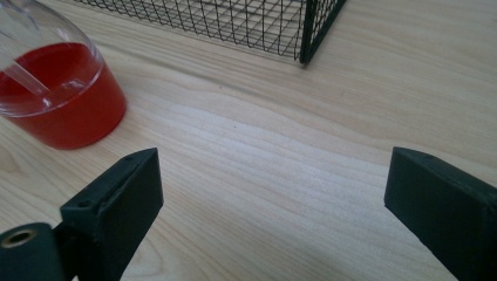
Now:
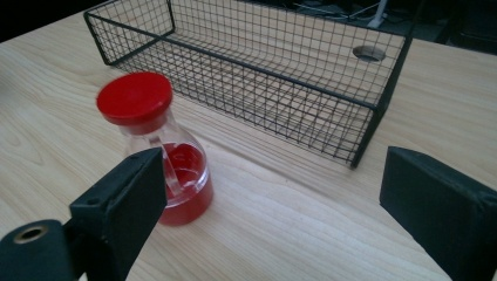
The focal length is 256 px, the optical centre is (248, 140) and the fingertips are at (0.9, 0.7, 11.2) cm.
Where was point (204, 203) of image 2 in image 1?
[108, 118]
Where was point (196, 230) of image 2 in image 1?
[101, 151]
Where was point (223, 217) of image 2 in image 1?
[136, 134]
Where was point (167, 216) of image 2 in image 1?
[48, 132]
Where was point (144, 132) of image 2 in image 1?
out of view
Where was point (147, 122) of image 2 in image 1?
out of view
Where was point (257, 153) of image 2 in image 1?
[187, 62]
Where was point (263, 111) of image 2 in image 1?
[189, 15]
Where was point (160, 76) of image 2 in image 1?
out of view
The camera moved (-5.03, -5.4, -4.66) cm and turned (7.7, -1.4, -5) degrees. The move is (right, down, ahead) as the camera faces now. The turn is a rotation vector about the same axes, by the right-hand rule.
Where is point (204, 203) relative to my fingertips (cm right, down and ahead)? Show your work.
Same point in image 1: (108, 118)
Lens distortion: small
With the camera's turn undone = (108, 118) rotated by (-7.7, 1.4, 5) degrees = (118, 141)
Shift in x = 118 - 204 = -86 px
Pixels from centre = 118 - 248 = -130 px
Depth = (focal length * move right - pixels from centre * move ahead) / shift = (256 * (-5.03) - (-130) * (-4.66)) / (-86) = (-1287.68 - 605.8) / (-86) = -1893.48 / (-86) = 22.0 cm
Right of the camera = (x - centre x) * depth / focal length = (204 - 248) * 22.0 / 256 = -3.8 cm
Down from the camera = (y - centre y) * depth / focal length = (203 - 140) * 22.0 / 256 = 5.4 cm
From the fingertips = (right, down, depth) - fingertips = (-3.8, 5.4, 22.0) - (0.9, 0.7, 11.2) = (-4.7, 4.7, 10.8) cm
Is that point where the fingertips would close? no
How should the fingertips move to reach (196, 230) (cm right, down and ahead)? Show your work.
Same point in image 1: (101, 151)
Lens distortion: small
With the camera's turn undone = (101, 151) rotated by (-7.7, 1.4, 5) degrees = (106, 173)
Shift in x = 106 - 196 = -90 px
Pixels from centre = 106 - 248 = -142 px
Depth = (focal length * move right - pixels from centre * move ahead) / shift = (256 * (-5.03) - (-142) * (-4.66)) / (-90) = (-1287.68 - 661.72) / (-90) = -1949.4 / (-90) = 21.7 cm
Right of the camera = (x - centre x) * depth / focal length = (196 - 248) * 21.7 / 256 = -4.4 cm
Down from the camera = (y - centre y) * depth / focal length = (230 - 140) * 21.7 / 256 = 7.6 cm
From the fingertips = (right, down, depth) - fingertips = (-4.4, 7.6, 21.7) - (0.9, 0.7, 11.2) = (-5.3, 6.9, 10.5) cm
Is that point where the fingertips would close? no
